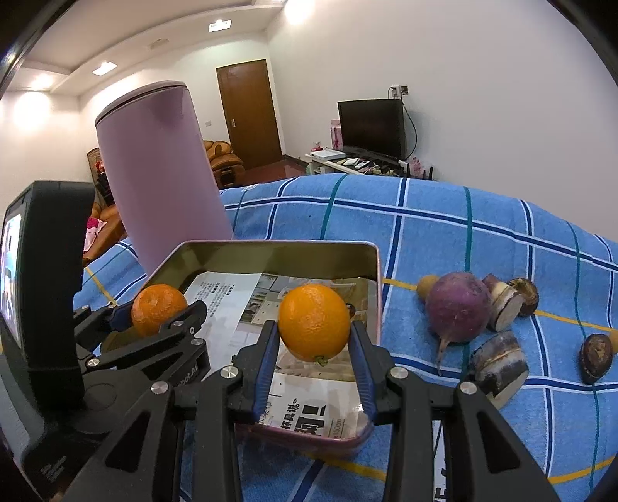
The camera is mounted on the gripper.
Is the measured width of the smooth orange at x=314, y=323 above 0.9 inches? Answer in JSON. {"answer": true}
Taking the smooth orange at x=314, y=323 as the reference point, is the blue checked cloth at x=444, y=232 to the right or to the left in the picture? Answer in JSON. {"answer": "right"}
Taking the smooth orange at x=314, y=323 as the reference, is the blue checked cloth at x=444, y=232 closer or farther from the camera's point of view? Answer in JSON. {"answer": "farther"}
